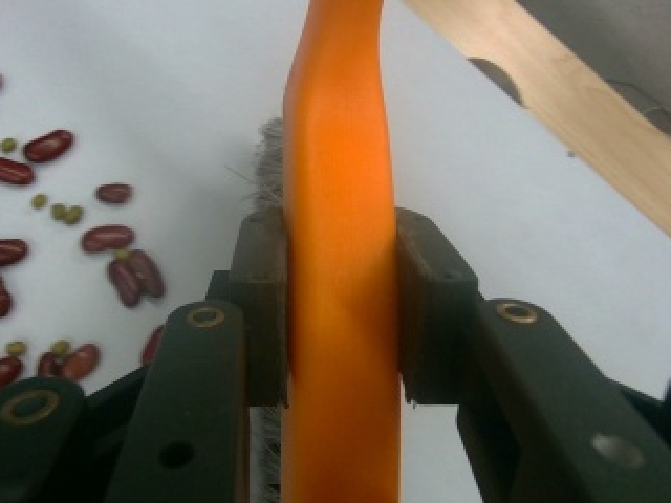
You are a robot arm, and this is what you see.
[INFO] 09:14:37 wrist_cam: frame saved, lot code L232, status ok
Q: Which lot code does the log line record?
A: The log line records lot code L232.
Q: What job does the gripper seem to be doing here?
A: It seems to be using a brush to sweep up scattered beans.
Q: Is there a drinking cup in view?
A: No, there isn't.
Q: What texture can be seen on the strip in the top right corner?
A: The strip has a light wood grain.
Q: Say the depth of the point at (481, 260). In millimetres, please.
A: 209 mm
